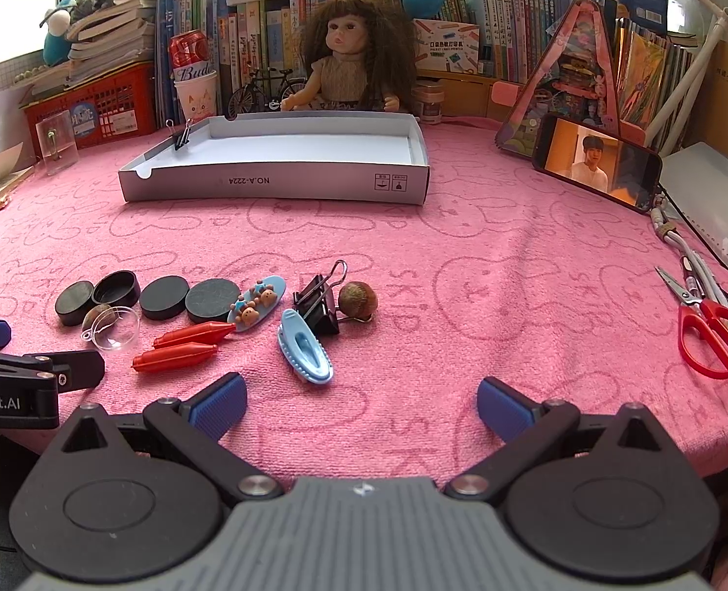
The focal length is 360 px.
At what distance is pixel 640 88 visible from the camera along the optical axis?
1.461ft

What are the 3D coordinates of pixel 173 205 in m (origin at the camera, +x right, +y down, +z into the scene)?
(-0.174, -0.082, 0.294)

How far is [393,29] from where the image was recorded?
414mm

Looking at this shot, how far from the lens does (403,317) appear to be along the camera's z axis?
19.5 cm

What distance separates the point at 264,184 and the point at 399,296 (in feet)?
0.533

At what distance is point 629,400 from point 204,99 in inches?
26.22

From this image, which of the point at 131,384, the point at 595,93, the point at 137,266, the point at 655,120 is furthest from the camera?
the point at 655,120

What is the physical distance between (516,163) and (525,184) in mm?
74

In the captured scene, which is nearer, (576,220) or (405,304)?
(405,304)

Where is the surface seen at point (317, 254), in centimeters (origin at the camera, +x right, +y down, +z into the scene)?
(-3.1, -2.7, 24.0)

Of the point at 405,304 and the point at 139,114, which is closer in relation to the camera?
the point at 405,304

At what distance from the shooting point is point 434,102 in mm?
518

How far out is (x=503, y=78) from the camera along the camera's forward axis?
53.6cm

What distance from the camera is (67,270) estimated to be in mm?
219

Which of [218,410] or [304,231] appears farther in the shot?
[304,231]

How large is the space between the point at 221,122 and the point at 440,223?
37.6cm

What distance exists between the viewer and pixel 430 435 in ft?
0.463

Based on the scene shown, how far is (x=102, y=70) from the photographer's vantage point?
0.454 m

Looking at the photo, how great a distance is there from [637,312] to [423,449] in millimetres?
183

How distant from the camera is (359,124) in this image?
456 mm

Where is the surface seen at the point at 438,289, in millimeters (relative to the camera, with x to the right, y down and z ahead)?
(44, -3, 214)

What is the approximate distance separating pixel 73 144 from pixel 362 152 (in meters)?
0.526

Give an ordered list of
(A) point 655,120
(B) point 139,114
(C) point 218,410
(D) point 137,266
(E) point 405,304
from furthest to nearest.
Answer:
(B) point 139,114 → (A) point 655,120 → (D) point 137,266 → (E) point 405,304 → (C) point 218,410
